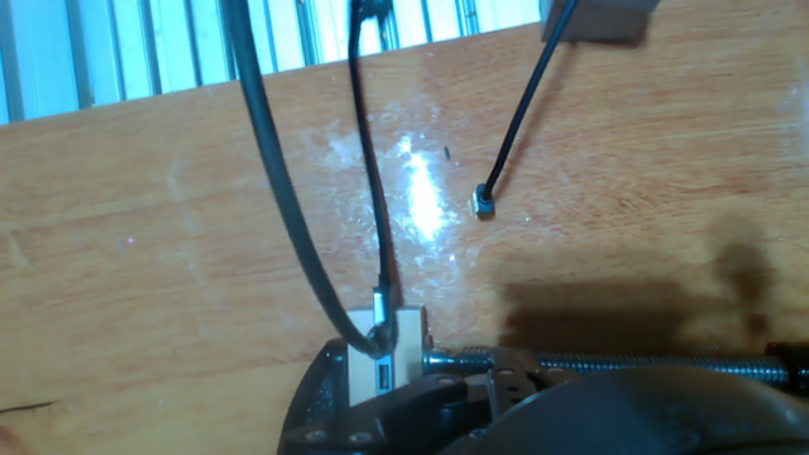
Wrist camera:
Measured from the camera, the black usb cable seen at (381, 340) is 26.6 centimetres away.
